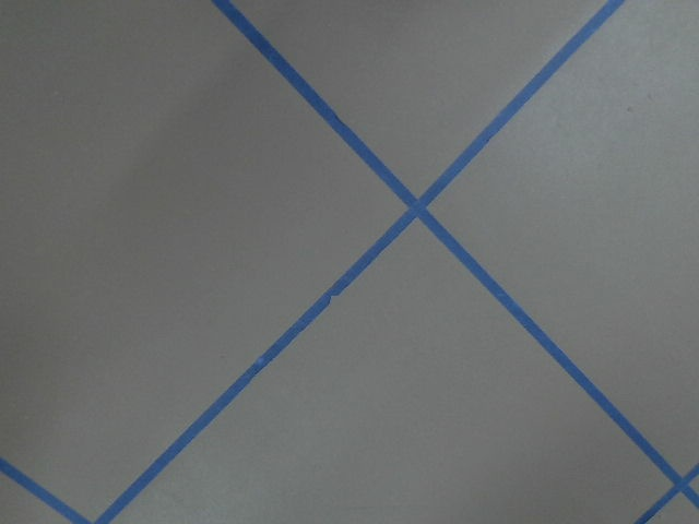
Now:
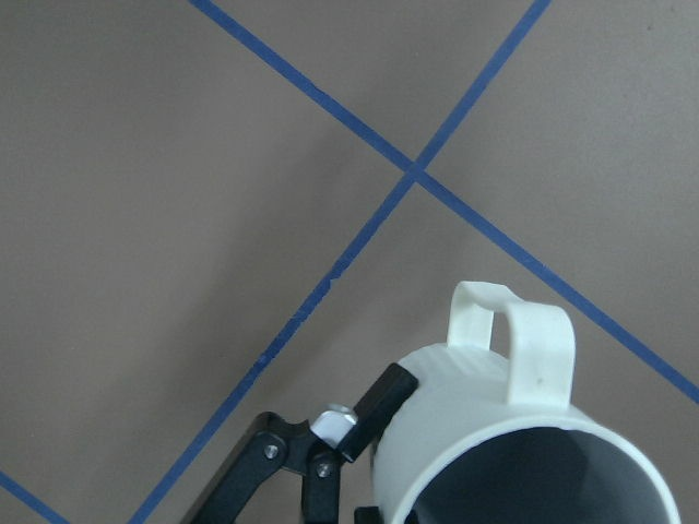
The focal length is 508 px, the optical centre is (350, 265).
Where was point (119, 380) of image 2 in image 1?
[121, 371]
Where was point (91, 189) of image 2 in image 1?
[108, 188]
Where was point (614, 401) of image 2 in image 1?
[550, 414]
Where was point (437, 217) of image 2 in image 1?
[430, 251]
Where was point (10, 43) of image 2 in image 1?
[33, 29]
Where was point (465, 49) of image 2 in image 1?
[475, 106]
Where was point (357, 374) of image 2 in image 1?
[344, 380]
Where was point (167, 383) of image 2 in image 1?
[168, 377]
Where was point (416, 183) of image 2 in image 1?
[417, 219]
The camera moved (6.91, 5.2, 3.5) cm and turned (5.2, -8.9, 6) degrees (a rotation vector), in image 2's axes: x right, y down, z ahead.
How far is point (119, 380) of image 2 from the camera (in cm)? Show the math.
In image 1: (121, 371)
Lens distortion: small
Without the rotation = (121, 371) rotated by (-5.2, 8.9, -6) degrees = (220, 432)
Disparity in x = 220 − 119 = 101 px
Pixels from centre = 220 − 350 = -130 px
Depth = (focal length × move right − pixels from centre × move ahead) / disparity = (508 × 6.91 − (-130) × 3.5) / 101 = (3510.28 − (-455)) / 101 = 3965.28 / 101 = 39.3 cm
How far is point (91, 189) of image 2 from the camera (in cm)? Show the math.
In image 1: (108, 188)
Lens distortion: small
Without the rotation = (108, 188) rotated by (-5.2, 8.9, -6) degrees = (196, 258)
Disparity in x = 196 − 91 = 105 px
Pixels from centre = 196 − 350 = -154 px
Depth = (focal length × move right − pixels from centre × move ahead) / disparity = (508 × 6.91 − (-154) × 3.5) / 105 = (3510.28 − (-539)) / 105 = 4049.28 / 105 = 38.6 cm
